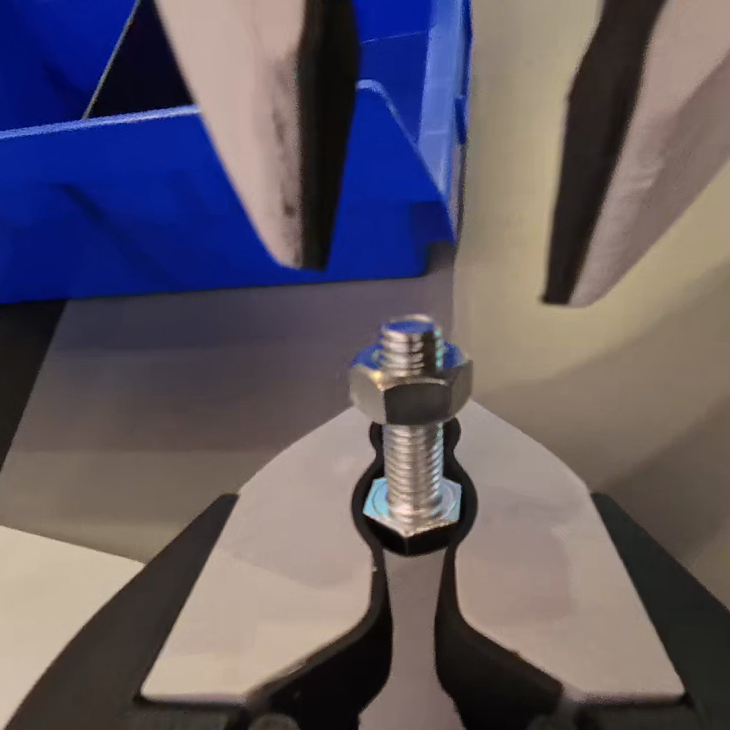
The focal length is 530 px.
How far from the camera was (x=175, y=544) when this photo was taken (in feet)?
0.27

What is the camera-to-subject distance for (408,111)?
0.33 metres

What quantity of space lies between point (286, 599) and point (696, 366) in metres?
0.20

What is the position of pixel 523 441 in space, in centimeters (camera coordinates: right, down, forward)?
(3.3, 1.6, 10.3)

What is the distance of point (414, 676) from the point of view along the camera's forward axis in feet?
0.56

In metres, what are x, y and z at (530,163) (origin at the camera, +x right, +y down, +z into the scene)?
(0.087, -0.100, 0.283)

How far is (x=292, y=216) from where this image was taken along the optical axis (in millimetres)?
60

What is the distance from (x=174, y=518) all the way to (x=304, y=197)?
208 mm

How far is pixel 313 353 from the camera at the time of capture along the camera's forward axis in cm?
25.8

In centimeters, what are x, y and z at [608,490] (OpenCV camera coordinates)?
(9.3, 4.8, 18.7)

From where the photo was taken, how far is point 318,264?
0.07m

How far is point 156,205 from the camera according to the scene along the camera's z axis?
0.783 ft

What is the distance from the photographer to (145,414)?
26.8 cm

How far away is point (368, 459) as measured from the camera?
0.10 m
